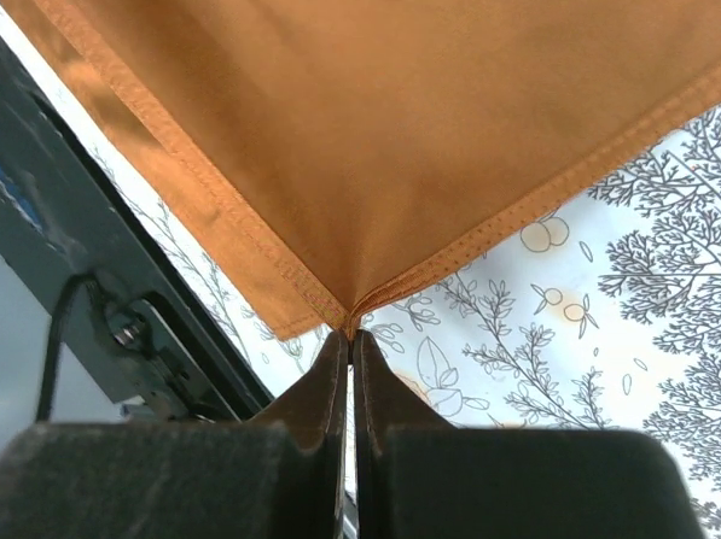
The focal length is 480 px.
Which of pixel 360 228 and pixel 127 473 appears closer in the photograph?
pixel 127 473

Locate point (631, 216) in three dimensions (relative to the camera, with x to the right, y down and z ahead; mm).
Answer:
(81, -16, 142)

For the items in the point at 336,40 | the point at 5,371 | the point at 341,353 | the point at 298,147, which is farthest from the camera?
the point at 5,371

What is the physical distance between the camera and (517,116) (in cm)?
14.0

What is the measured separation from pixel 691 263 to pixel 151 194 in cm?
21.3

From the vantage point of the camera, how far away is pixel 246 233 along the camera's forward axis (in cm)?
20.4

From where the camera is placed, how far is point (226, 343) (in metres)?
0.25

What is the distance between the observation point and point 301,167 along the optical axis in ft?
0.58

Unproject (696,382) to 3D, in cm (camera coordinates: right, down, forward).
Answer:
(11.2, 3.8, 15.6)

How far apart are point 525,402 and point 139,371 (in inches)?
8.86

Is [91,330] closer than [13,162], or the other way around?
[13,162]

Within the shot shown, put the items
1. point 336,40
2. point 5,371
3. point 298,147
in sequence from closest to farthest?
point 336,40 < point 298,147 < point 5,371

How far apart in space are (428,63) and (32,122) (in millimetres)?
203

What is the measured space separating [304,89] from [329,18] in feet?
0.08

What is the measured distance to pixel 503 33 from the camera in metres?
0.13

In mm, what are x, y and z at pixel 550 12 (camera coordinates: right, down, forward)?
(50, -68, 126)

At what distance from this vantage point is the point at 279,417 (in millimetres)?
80

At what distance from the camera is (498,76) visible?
137mm

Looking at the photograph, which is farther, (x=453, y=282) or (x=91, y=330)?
(x=91, y=330)

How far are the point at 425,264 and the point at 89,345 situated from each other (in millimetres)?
243

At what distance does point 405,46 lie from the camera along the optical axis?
0.14 meters

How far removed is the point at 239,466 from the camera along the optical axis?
32 mm

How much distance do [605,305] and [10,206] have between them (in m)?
0.31
